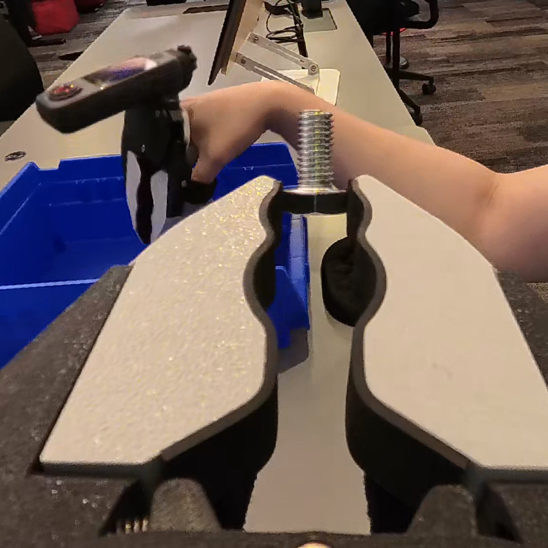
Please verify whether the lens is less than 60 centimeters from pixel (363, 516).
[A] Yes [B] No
A
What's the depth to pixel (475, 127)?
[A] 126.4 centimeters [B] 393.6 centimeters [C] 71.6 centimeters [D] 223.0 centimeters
D
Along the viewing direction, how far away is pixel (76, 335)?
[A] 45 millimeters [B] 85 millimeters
B
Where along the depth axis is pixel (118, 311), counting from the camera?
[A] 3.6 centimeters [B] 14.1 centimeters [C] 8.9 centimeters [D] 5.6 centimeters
C
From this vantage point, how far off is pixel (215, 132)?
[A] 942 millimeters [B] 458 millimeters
B
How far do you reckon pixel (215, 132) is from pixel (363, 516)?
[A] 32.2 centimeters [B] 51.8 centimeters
A
